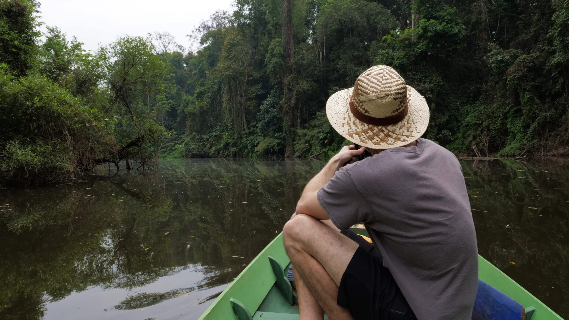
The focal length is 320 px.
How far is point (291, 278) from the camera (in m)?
2.18
